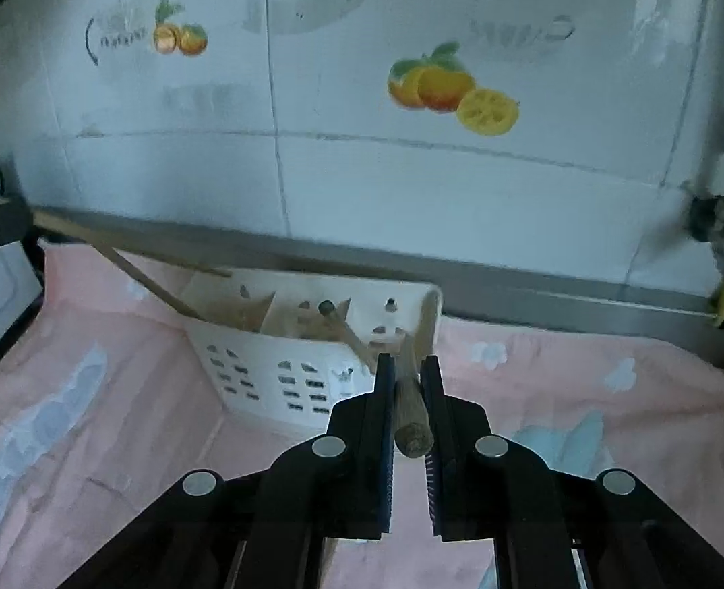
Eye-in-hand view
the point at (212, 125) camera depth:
14 inches
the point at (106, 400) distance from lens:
15 inches
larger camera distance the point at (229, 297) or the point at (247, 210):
the point at (247, 210)
